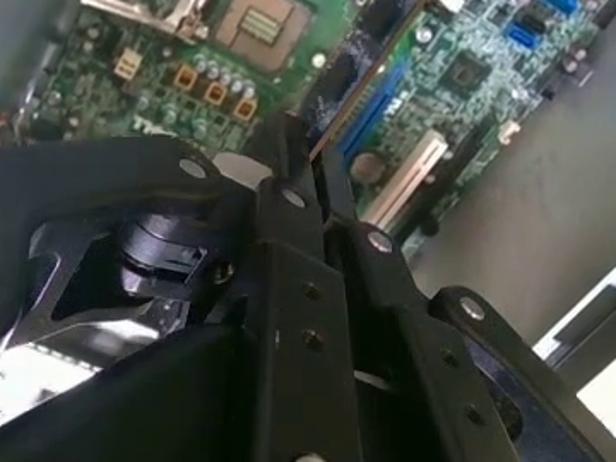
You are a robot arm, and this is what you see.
Which one is more distant from the lens: pixel (53, 170) or pixel (529, 284)?
Answer: pixel (529, 284)
Can you see whether pixel (69, 219) or pixel (178, 43) is farther from the camera?
Answer: pixel (178, 43)
Which has more distance from the camera: pixel (14, 91) or pixel (327, 189)?
Answer: pixel (14, 91)
What's the camera depth reading for pixel (158, 52) (centimeters)? No need to be exact.
Answer: about 35 centimetres
Length of the straight line joining pixel (14, 91) and pixel (69, 219) (centimeters)? No need to be exact.
Answer: about 28 centimetres
